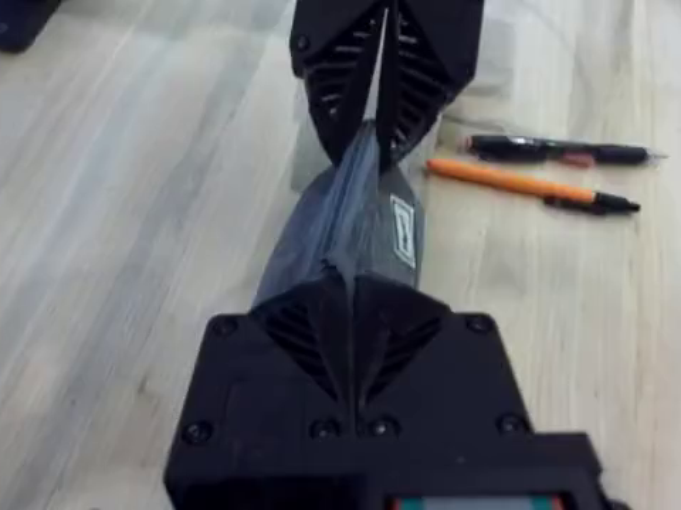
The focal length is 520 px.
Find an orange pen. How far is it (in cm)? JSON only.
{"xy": [566, 197], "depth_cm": 34.5}
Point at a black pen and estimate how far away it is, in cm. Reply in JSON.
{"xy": [498, 148], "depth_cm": 35.4}
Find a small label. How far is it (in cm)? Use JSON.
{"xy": [403, 211], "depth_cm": 26.3}
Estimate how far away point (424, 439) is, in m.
0.110
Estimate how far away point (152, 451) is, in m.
0.262
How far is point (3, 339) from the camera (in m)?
0.276
